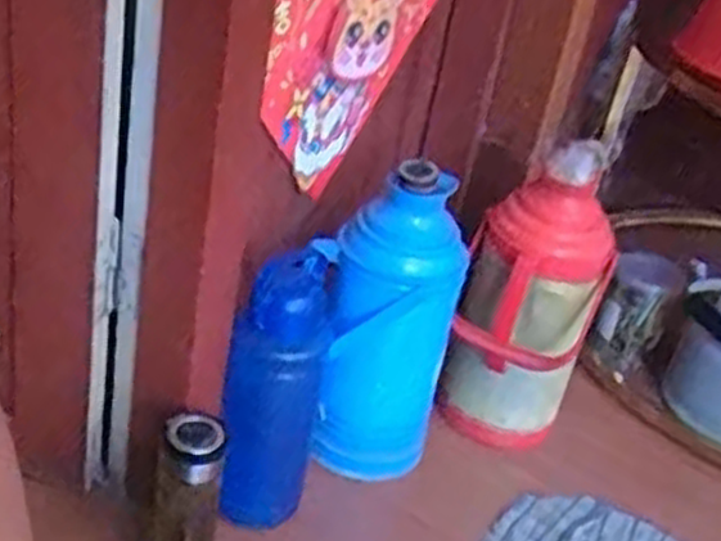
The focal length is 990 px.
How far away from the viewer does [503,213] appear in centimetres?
116.9

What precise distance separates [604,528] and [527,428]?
0.480 ft

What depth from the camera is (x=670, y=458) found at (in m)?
1.294

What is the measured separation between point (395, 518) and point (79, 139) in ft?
1.890

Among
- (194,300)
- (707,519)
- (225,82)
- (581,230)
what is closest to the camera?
(225,82)

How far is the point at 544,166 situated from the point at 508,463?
0.365 meters

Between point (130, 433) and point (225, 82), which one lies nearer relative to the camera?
point (225, 82)

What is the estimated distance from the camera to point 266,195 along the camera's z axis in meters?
1.025

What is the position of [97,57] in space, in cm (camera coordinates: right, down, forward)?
(-22.2, -18.0, 82.2)

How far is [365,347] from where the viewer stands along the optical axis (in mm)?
1082

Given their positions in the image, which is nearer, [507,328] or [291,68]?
[291,68]

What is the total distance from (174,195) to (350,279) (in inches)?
8.67

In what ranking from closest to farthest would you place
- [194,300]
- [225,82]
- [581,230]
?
[225,82]
[194,300]
[581,230]

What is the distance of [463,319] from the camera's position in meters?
1.152

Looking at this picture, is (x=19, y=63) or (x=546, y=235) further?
(x=546, y=235)

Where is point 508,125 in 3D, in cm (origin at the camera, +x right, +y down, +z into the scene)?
(18.8, -18.5, 127.8)

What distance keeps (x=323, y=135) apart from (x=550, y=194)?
0.895 ft

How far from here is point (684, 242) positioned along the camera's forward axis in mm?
1995

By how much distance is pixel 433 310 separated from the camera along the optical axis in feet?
3.692

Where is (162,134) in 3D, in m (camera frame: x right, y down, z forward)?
(-0.176, -0.121, 0.872)

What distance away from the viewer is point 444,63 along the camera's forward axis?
1.333 metres

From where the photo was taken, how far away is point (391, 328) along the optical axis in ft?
3.598

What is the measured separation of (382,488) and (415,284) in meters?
0.276
